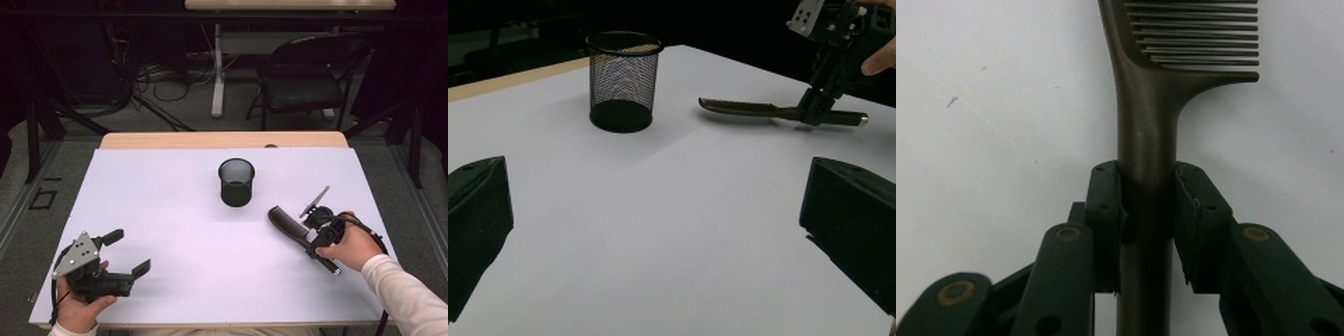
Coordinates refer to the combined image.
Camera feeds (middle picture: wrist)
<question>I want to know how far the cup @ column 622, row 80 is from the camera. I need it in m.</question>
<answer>0.334 m</answer>
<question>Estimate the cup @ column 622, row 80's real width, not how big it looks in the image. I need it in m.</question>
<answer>0.076 m</answer>
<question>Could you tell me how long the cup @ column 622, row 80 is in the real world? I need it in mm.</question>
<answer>127 mm</answer>
